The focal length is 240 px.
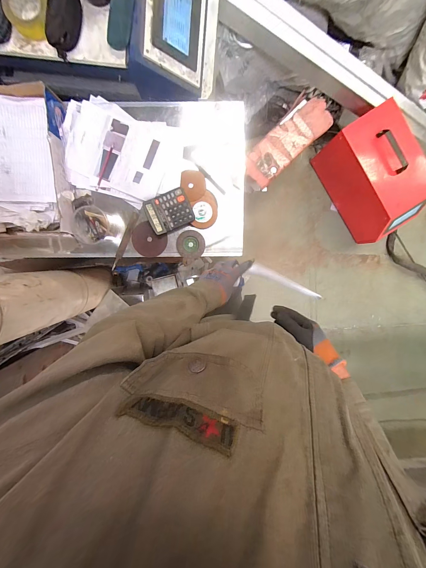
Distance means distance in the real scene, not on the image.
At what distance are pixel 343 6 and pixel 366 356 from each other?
1692 millimetres

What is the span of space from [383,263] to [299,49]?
1.12 m

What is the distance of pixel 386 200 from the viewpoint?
1.06 metres

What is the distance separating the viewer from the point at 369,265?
140.5cm

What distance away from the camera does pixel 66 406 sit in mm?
201

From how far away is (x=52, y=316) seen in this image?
84.3cm

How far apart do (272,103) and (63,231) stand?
124.6cm

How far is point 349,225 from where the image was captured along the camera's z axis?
1352mm

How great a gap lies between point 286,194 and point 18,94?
3.856 ft

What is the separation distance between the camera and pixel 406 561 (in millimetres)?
154

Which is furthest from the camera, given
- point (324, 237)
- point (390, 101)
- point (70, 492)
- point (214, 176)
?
point (324, 237)

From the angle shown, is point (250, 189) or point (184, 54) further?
point (250, 189)

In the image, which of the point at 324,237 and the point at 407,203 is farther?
the point at 324,237

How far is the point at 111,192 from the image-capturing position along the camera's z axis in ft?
2.60

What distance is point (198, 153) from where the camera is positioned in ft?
2.58

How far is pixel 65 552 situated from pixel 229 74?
4.847ft

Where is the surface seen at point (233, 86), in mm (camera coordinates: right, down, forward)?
(98, -944, 1162)

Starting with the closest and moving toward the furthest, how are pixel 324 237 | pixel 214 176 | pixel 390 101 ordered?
pixel 214 176 < pixel 390 101 < pixel 324 237

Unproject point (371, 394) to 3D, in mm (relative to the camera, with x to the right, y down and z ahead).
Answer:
(1030, 715, 1575)

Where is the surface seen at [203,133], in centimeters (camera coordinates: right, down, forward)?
(-3.0, -48.6, 78.2)

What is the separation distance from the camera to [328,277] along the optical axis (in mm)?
1418

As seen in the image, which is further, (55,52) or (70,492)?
(55,52)

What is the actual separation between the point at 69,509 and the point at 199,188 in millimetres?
791
